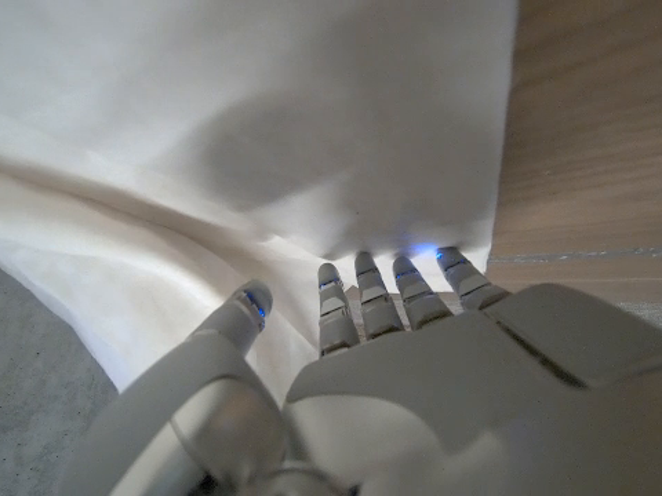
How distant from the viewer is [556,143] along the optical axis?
0.293ft

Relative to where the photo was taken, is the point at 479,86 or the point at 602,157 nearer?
the point at 479,86

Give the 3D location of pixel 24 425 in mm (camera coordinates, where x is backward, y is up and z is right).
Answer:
(-663, -362, -682)

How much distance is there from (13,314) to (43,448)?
11.47 inches

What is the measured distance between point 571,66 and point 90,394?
1032mm

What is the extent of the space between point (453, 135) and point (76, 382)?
99.3 cm

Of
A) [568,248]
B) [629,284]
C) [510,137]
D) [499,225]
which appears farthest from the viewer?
[629,284]

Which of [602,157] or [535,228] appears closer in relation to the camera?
[602,157]

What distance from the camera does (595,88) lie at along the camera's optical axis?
71 mm

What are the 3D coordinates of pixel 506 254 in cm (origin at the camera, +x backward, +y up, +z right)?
(-20.2, -0.4, 11.5)

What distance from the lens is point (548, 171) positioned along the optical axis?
0.339 ft

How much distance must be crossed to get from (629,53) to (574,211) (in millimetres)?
85

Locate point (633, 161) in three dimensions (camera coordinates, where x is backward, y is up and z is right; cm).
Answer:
(-9.6, 2.4, 9.2)

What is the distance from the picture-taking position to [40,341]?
0.695m

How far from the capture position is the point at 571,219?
14.1cm

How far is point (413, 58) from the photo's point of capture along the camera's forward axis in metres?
0.064

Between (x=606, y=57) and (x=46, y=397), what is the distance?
1.021 meters

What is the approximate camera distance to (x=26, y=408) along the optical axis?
66.9cm

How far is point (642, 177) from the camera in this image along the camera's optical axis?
10.3 centimetres

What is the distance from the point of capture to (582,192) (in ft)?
0.376

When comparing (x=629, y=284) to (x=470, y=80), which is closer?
(x=470, y=80)

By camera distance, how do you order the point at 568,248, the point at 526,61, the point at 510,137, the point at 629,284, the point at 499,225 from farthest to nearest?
the point at 629,284 > the point at 568,248 > the point at 499,225 > the point at 510,137 > the point at 526,61
